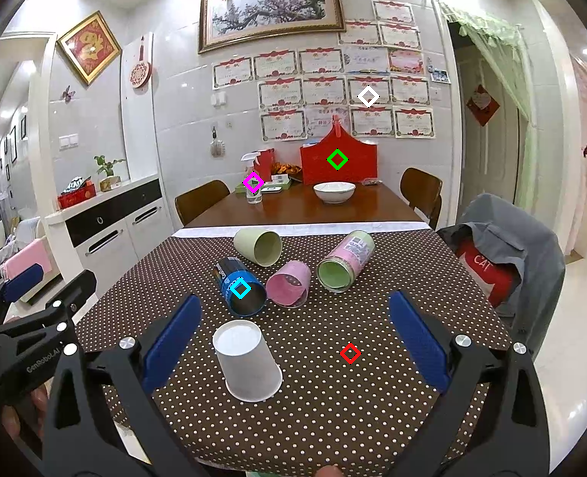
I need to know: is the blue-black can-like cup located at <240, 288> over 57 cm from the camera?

No

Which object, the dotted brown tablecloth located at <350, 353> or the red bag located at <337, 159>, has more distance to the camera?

The red bag

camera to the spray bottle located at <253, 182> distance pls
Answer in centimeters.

Approximately 97 cm

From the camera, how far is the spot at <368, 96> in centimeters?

Approximately 118 cm

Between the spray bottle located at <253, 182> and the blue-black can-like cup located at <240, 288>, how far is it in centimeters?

Approximately 69 cm

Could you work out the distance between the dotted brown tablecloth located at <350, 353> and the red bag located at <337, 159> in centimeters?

Approximately 107 cm

